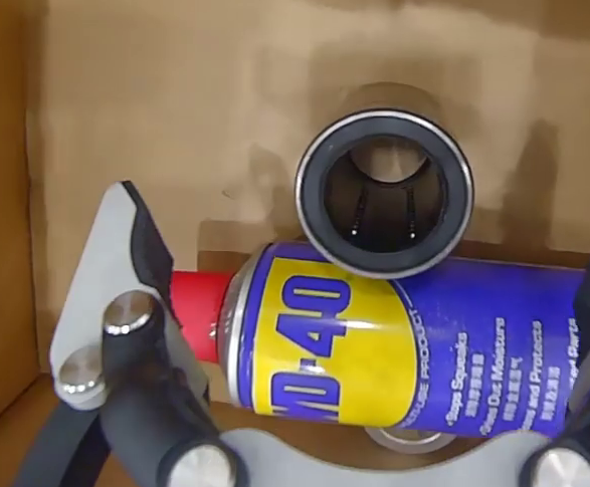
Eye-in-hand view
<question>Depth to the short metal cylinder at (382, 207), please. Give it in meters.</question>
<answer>The depth is 0.178 m.</answer>
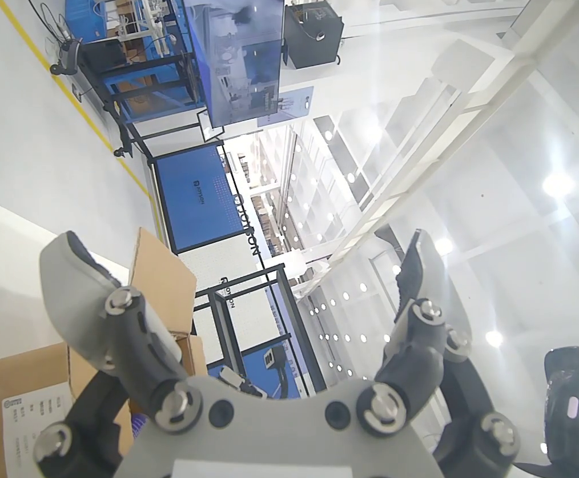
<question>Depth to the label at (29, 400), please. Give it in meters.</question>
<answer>The depth is 0.254 m.</answer>
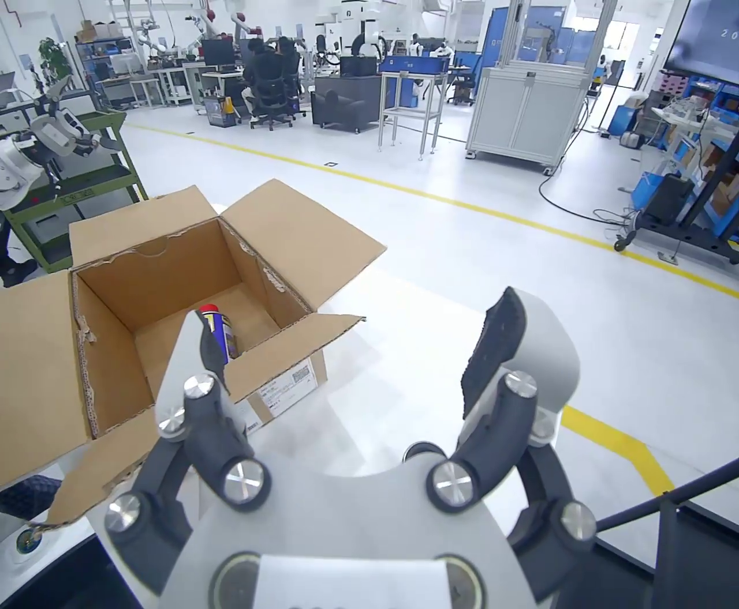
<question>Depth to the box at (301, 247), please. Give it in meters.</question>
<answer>The depth is 0.391 m.</answer>
